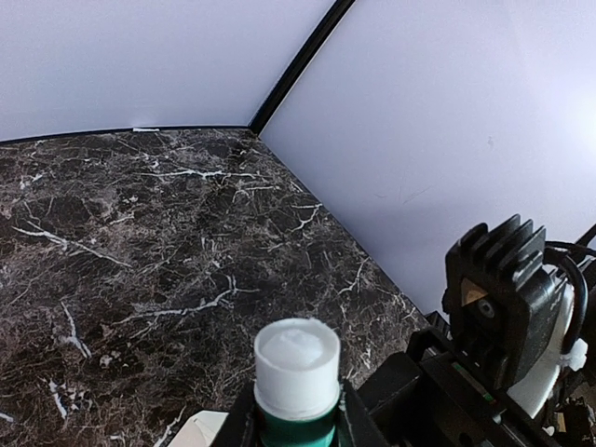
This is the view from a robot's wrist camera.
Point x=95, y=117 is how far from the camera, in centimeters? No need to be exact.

Approx. 50 centimeters

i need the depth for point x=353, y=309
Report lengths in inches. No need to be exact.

Approx. 23 inches

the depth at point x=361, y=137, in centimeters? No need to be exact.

Approx. 77 centimeters

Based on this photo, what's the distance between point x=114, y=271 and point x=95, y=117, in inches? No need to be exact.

Approx. 13 inches

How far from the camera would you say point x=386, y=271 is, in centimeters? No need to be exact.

Approx. 81 centimeters

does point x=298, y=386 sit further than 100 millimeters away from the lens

No

